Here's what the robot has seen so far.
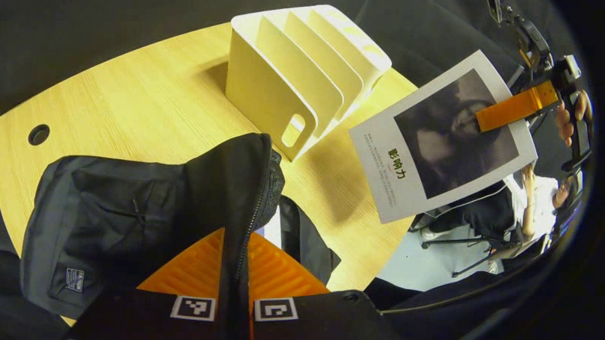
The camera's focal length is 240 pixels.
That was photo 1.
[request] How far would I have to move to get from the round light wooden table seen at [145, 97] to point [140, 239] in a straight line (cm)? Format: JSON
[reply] {"value_cm": 34.2}
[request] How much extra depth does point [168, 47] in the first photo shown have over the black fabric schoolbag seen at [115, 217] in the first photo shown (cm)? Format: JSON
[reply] {"value_cm": 22.0}
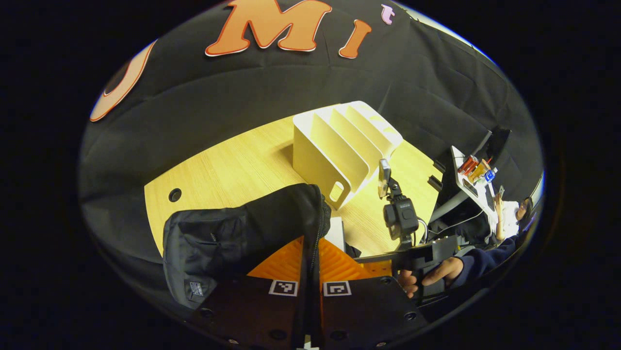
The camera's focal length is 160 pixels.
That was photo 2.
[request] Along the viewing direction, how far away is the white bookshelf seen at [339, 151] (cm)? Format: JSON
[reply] {"value_cm": 41.5}
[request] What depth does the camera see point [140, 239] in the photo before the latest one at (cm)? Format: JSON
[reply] {"value_cm": 26.6}
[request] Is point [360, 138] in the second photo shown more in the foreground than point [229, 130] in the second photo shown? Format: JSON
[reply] {"value": true}
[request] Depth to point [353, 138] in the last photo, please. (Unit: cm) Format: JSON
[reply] {"value_cm": 45.0}
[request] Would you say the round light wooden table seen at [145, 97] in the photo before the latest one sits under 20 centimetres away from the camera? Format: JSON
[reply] {"value": false}
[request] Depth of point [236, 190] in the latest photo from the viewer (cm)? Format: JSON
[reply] {"value_cm": 43.9}
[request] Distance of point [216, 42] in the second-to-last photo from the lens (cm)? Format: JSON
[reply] {"value_cm": 54.6}
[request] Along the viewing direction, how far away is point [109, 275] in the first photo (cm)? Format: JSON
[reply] {"value_cm": 21.5}
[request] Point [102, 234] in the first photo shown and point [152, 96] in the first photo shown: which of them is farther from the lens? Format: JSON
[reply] {"value": "point [152, 96] in the first photo shown"}
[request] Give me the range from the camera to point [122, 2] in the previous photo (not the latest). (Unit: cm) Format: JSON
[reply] {"value_cm": 26.3}
